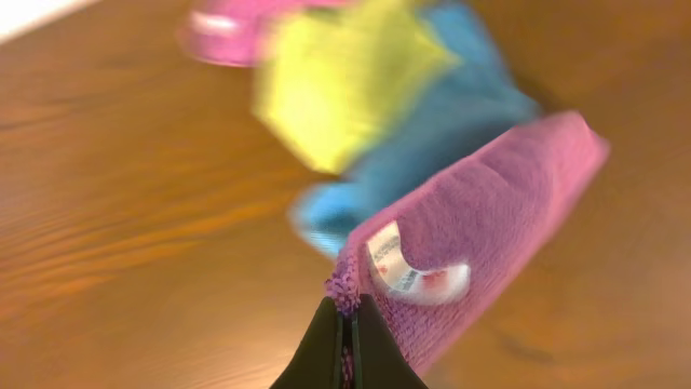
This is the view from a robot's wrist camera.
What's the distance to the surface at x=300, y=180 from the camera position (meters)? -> 0.355 meters
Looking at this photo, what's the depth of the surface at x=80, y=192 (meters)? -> 0.389 meters
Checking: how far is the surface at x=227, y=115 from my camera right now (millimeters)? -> 379 millimeters
